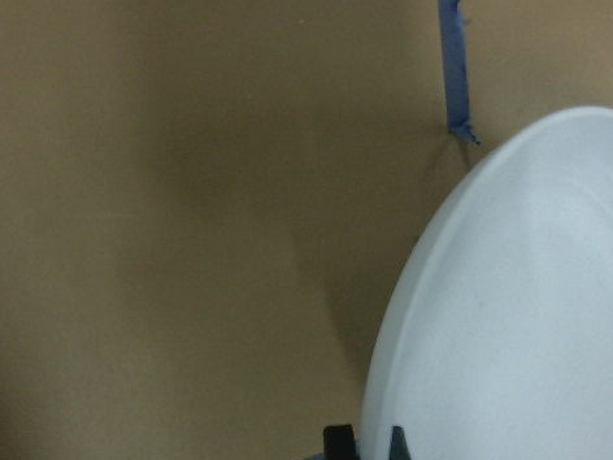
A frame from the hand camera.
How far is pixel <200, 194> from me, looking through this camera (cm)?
19.3 centimetres
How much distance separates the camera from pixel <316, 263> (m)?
0.211 metres
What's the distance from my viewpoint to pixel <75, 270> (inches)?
7.2 inches
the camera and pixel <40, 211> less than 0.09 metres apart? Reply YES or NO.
NO
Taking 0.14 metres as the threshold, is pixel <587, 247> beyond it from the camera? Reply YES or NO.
YES
